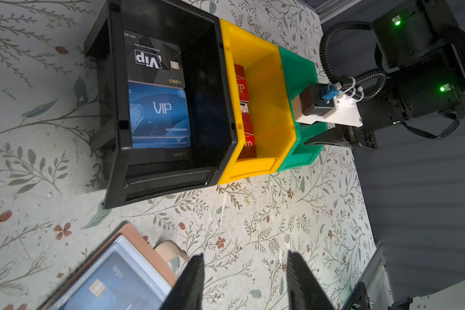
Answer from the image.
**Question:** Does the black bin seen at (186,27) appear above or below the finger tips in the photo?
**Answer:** In the photo, the black bin seen at (186,27) is above the finger tips.

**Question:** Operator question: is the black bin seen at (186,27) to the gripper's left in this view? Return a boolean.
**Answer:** True

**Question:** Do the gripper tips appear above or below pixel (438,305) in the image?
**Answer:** In the image, the gripper tips are above pixel (438,305).

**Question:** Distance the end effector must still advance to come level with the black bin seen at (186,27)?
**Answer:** 220 mm in the pointing direction.

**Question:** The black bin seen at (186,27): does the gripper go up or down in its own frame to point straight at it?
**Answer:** Shift up.

